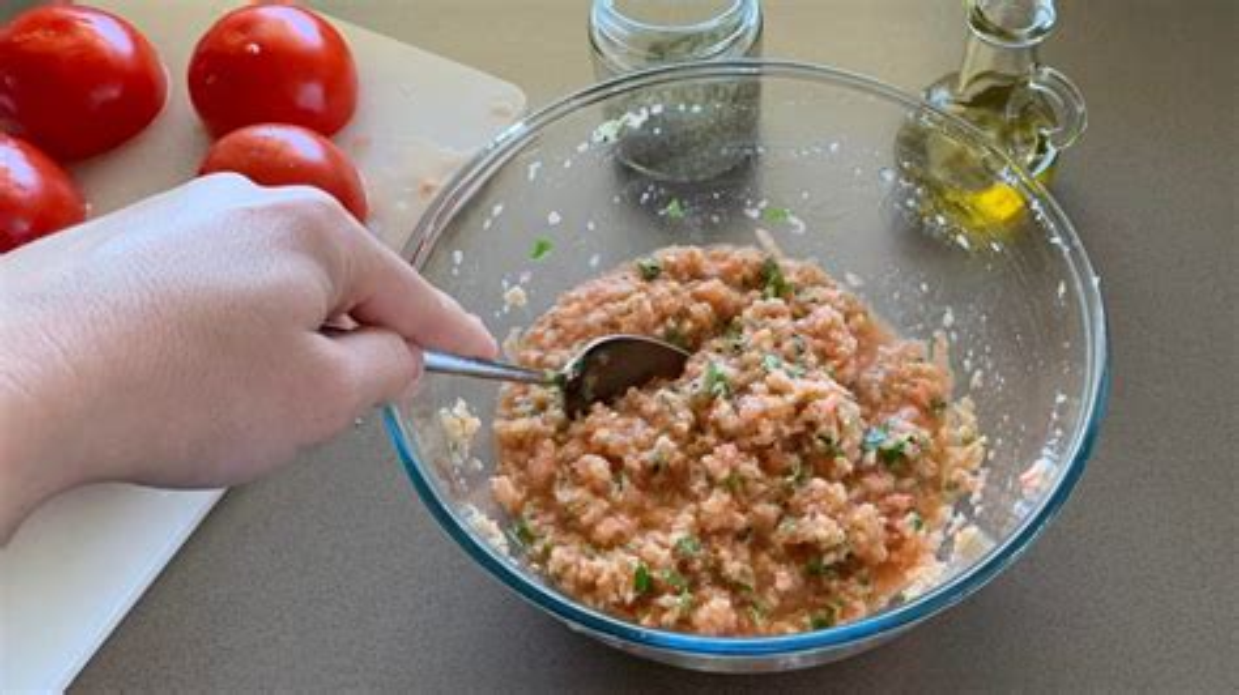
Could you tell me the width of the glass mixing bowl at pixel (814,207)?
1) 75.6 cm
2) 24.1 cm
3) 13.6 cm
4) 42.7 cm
2
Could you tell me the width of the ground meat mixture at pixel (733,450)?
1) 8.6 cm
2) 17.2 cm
2
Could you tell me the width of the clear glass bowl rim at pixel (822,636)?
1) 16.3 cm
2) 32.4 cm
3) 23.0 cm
3
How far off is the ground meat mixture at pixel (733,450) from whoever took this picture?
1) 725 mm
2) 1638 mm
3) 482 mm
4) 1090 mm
1
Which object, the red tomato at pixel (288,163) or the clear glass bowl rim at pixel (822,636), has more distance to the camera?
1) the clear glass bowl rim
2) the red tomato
2
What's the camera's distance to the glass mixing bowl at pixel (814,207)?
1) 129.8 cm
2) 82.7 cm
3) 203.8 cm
2
